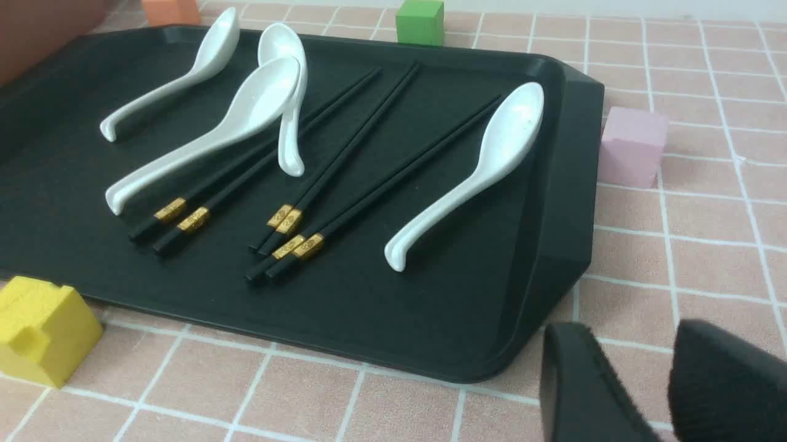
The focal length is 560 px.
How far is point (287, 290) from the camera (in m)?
0.295
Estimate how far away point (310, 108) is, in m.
0.420
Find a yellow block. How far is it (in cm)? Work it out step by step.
Location: (40, 328)
Edges: (35, 383), (57, 285)
Span in pixels = √((57 - 35)² + (383 - 285)²) = 100 px
Real span ≈ 4.7 cm
Distance from the camera = focal length × real span / span in pixels = 560 × 4.7 / 100 = 26.3 cm
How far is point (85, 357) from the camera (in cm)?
27.3
